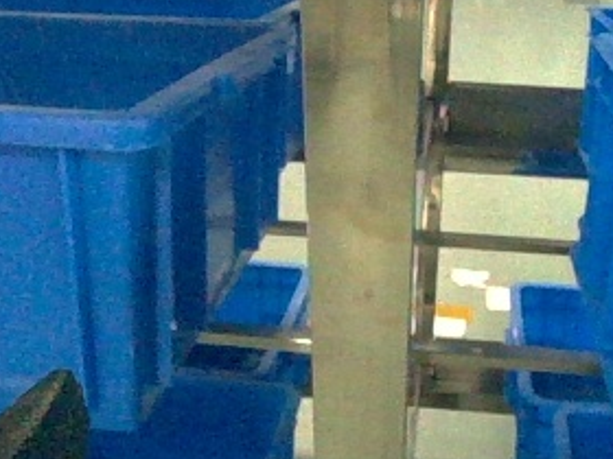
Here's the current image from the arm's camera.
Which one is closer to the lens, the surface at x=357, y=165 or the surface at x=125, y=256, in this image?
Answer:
surface at x=357, y=165
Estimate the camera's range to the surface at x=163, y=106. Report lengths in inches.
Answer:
17.1
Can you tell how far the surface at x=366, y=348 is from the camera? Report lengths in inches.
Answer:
13.2
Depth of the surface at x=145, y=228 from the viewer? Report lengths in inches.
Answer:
17.4
